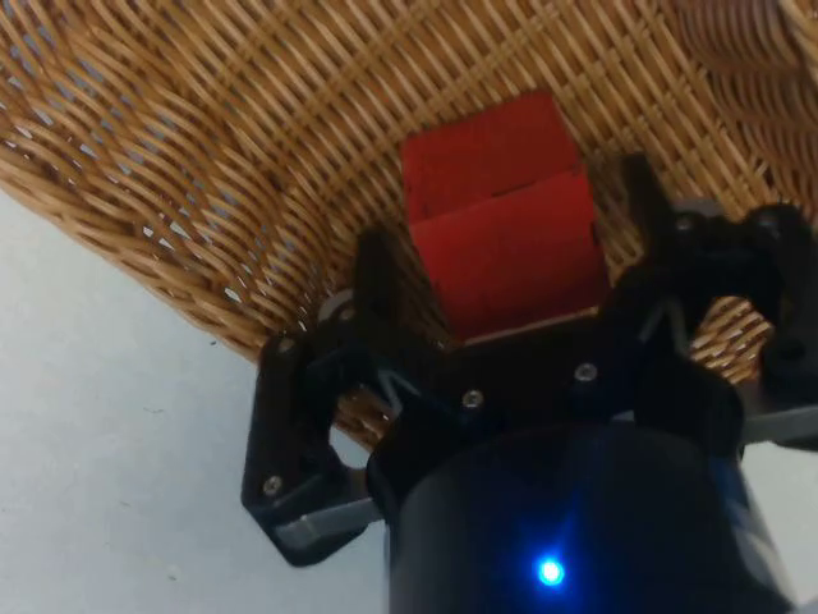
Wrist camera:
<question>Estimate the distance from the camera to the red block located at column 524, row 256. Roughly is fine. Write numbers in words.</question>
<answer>Two hundred twenty-one millimetres.</answer>
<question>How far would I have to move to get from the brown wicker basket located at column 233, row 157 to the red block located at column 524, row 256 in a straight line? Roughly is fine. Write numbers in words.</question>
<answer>Ninety-nine millimetres.</answer>
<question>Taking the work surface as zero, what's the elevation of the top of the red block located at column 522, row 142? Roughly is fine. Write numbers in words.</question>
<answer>Fifty-nine millimetres.</answer>
